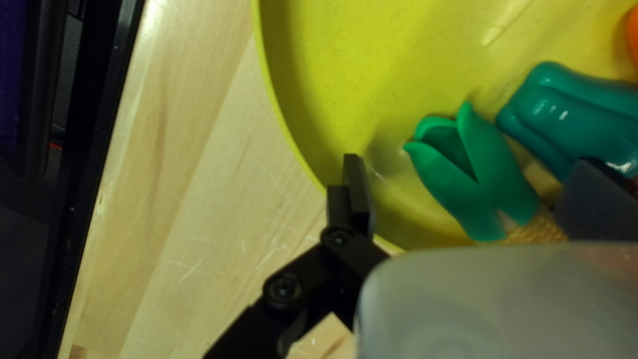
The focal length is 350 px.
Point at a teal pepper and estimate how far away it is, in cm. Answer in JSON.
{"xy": [575, 116], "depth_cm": 13.9}
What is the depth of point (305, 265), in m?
0.10
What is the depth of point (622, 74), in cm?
14.7
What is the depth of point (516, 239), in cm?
15.2
